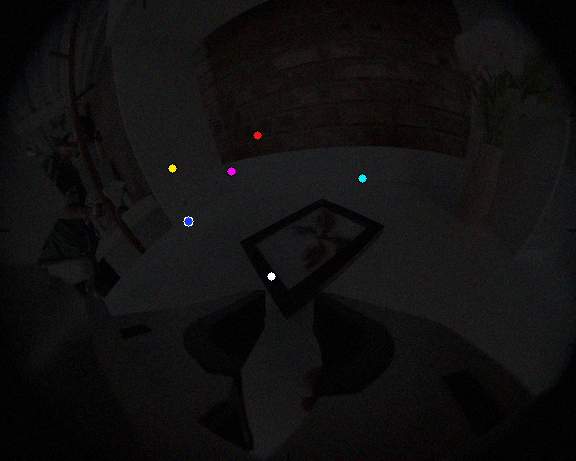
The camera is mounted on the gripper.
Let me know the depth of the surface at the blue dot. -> approx. 297 millimetres
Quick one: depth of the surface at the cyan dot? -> approx. 295 millimetres
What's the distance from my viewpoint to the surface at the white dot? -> approx. 136 millimetres
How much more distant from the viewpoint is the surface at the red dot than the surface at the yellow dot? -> approx. 123 millimetres
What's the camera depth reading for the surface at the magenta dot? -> approx. 409 millimetres
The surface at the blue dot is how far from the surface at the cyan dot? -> approx. 441 millimetres
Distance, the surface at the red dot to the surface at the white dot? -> approx. 436 millimetres
